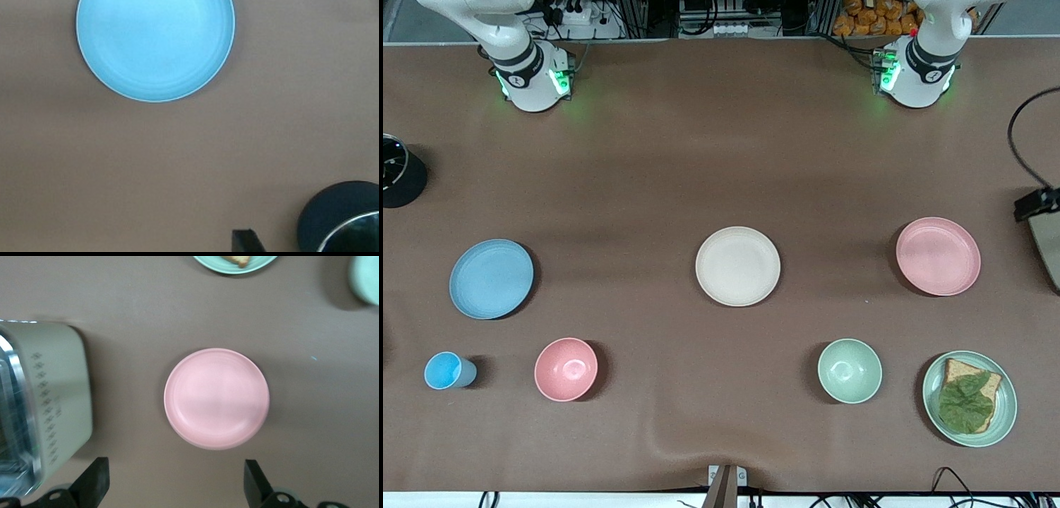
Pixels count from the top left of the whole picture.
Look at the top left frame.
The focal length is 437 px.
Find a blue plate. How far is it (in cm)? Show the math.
Location: (154, 22)
Edge pixels: (75, 22), (235, 22)
Size in pixels = 235 − 75 = 160 px
Real size ≈ 20.3 cm
Depth = focal length × real size ÷ size in pixels = 437 × 20.3 ÷ 160 = 55.4 cm
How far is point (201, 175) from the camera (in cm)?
61.9
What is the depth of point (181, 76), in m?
0.574
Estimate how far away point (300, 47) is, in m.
0.566
